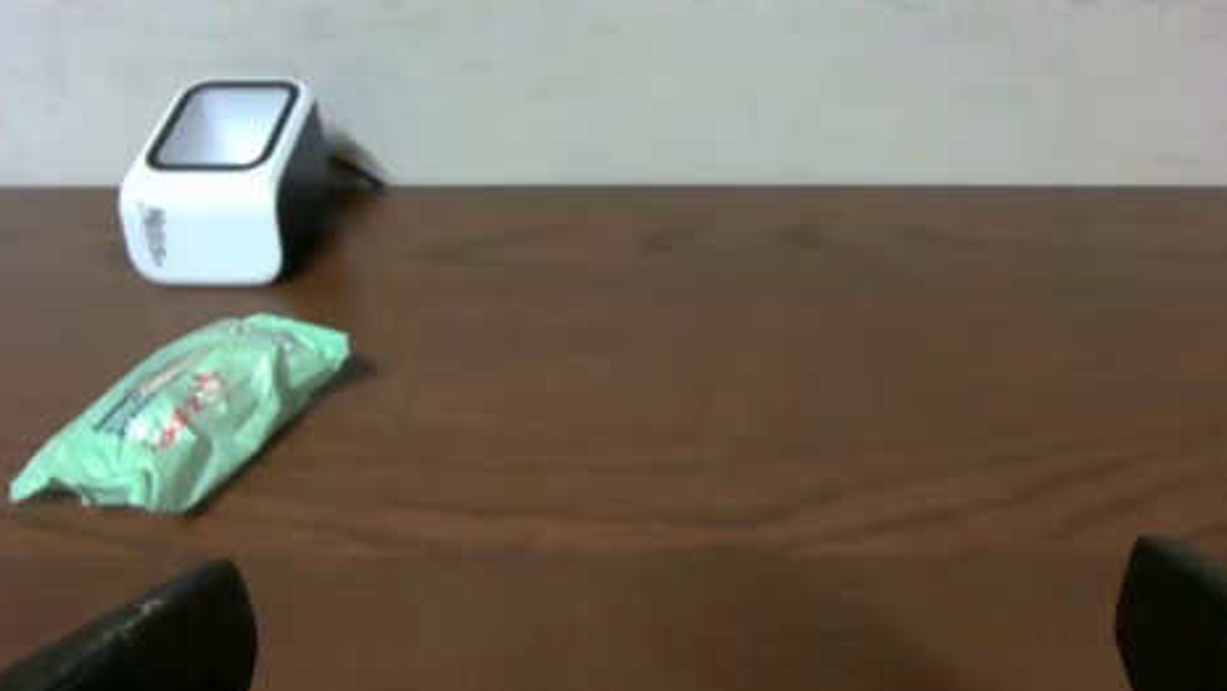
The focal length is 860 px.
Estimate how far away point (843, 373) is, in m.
0.415
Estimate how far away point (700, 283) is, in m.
0.490
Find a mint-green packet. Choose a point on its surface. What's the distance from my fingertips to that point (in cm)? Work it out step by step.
Where the fingertips would meet: at (663, 630), depth ≈ 9.5 cm
Mint-green packet: at (164, 436), depth ≈ 32.6 cm
Forward = object depth - fingertip depth = 32.6 - 9.5 = 23.1 cm
Right of the fingertips ≈ -19.2 cm
Down from the fingertips ≈ 1.2 cm
Total distance = √(forward² + right² + down²) = √(23.1² + (-19.2)² + 1.2²) = 30.1 cm
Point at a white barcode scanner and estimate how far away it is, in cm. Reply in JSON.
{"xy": [225, 188], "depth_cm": 46.0}
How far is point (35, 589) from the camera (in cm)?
29.9
